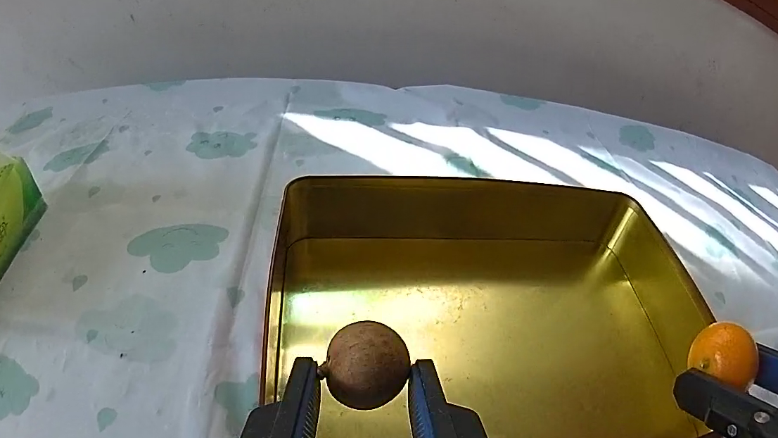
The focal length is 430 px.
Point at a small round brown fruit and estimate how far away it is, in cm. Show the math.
Pixel: (367, 364)
Endpoints: (345, 406), (386, 325)
Apparent size = sqrt((386 - 345)**2 + (406 - 325)**2) = 91 px
Physical size ~ 2.5 cm
Distance = focal length * physical size / apparent size = 430 * 2.5 / 91 = 11.8 cm
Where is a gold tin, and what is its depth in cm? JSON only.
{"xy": [627, 246], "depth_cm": 26.7}
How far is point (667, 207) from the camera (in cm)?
34.1
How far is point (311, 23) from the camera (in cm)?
52.1
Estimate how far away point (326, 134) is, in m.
0.371
